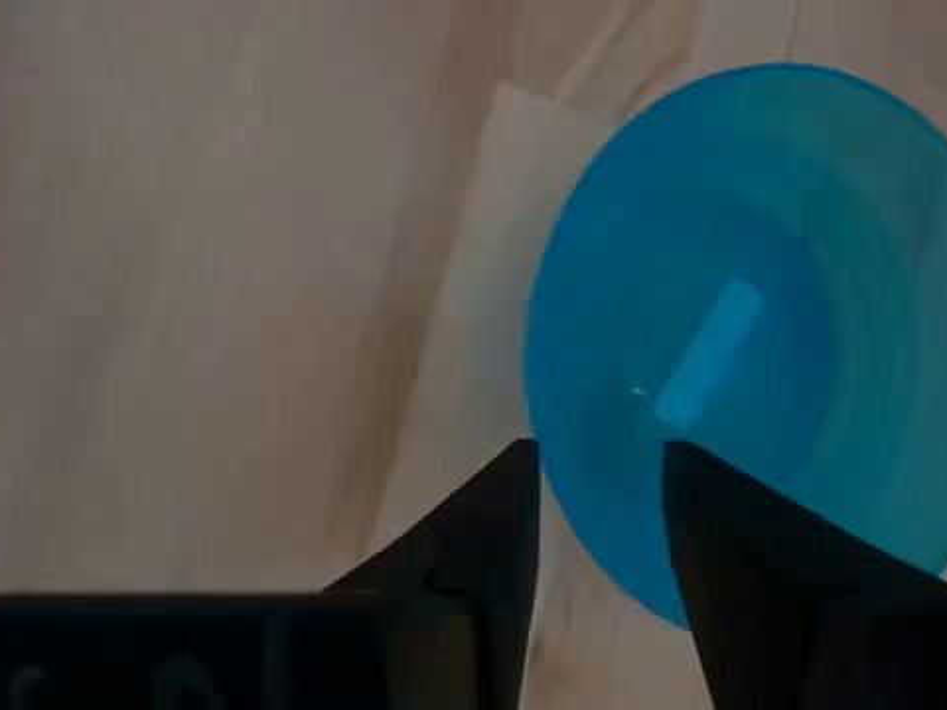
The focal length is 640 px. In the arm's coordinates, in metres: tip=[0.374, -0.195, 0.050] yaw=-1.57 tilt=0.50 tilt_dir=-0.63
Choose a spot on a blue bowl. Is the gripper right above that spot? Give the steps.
Blue bowl: at (774, 322)
Going straight down, the gripper lands at: (518, 444)
Gap right in the picture ≈ 0.071 m
Gap up in the picture ≈ 0.033 m
Picture right, in the arm's axes = (cos(yaw), sin(yaw)) = (cos(-1.57), sin(-1.57)) = (0.001, -1.000)
Picture up, in the arm's axes = (-sin(yaw), cos(yaw)) = (1.000, 0.001)
Move = gap right × picture right + gap up × picture up = 0.071 × (0.001, -1.000) + 0.033 × (1.000, 0.001) = (0.033, -0.071) m
New position = tip + move = (0.374, -0.195) + (0.033, -0.071) = (0.407, -0.266) m
Distance to move = √(0.033² + (-0.071)²) = 0.078 m
Lined up (within 0.02 m)? 0.078 ≥ 0.02, so no
